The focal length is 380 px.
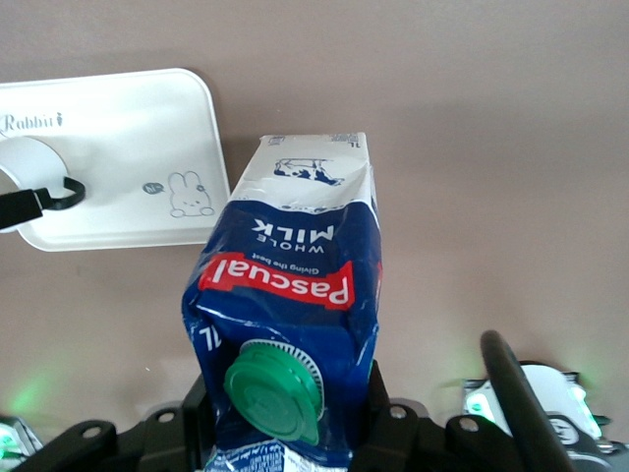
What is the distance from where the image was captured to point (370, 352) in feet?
0.381

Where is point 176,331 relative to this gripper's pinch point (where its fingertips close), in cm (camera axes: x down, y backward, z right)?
(9.4, -45.2, -21.8)

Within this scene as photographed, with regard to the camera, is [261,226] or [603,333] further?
[603,333]

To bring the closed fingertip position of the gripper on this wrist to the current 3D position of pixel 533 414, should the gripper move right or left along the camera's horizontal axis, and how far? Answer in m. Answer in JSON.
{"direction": "right", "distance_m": 0.069}

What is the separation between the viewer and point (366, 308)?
0.396ft

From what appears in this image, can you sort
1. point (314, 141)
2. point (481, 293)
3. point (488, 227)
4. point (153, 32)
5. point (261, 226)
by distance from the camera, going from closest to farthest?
point (261, 226) → point (314, 141) → point (153, 32) → point (488, 227) → point (481, 293)

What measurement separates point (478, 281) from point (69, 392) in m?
0.748

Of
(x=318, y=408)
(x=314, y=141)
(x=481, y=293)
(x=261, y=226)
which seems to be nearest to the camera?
(x=318, y=408)

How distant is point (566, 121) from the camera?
43.5 cm

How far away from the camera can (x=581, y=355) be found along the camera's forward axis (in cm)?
60.8

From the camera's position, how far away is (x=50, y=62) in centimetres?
42.6

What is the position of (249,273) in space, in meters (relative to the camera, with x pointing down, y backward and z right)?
(0.013, -0.132, -0.024)

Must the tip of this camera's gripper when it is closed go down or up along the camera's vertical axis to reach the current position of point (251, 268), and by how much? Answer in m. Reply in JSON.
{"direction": "up", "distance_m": 0.049}

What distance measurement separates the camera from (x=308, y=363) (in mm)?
114

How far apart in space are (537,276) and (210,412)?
53.8 cm

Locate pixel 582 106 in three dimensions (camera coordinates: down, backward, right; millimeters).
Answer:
(-148, -426, 300)

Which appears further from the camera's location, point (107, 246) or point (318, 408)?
point (107, 246)

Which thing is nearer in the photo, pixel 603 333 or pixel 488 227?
pixel 488 227

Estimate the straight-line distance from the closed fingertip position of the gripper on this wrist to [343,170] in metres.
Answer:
0.116

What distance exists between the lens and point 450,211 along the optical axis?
0.496 m

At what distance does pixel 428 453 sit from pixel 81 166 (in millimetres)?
522

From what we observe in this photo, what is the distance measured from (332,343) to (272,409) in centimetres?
2.8

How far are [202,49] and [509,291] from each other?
0.516 metres

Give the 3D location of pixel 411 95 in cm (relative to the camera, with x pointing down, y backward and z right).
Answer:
(-16.0, -42.9, 10.7)

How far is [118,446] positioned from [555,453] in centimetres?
11.5

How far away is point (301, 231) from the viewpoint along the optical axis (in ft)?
0.533

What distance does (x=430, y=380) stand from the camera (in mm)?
650
